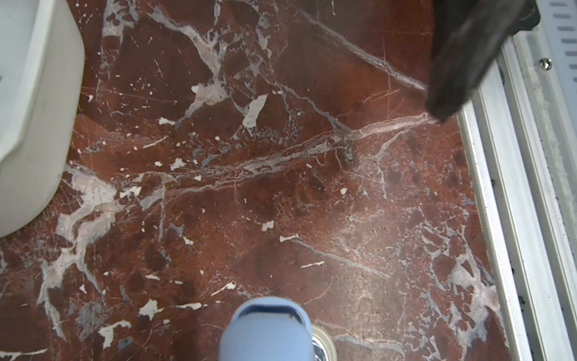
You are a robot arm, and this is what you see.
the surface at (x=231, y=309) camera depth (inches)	7
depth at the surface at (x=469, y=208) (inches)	9
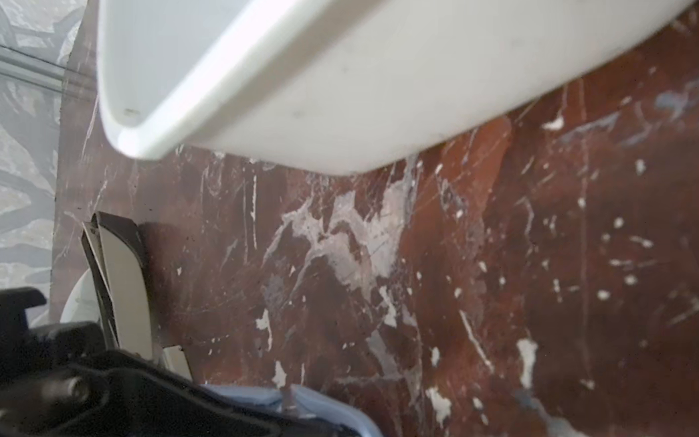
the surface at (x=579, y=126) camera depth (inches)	4
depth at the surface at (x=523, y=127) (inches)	4
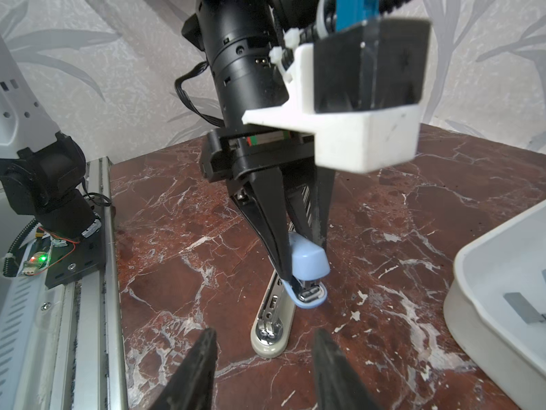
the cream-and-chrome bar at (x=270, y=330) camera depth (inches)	9
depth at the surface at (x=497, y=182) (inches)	15
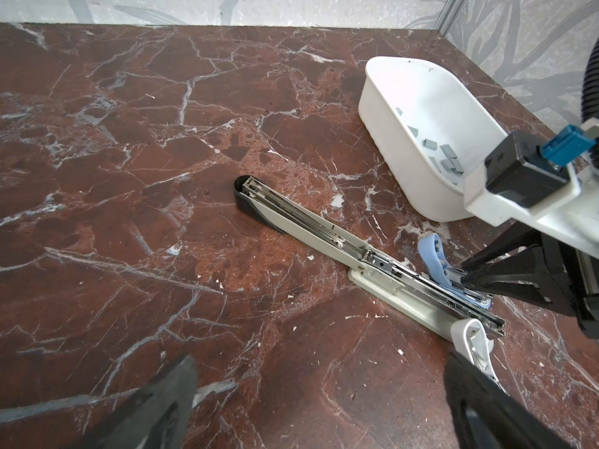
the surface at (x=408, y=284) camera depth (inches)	9
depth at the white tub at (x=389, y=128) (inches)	12
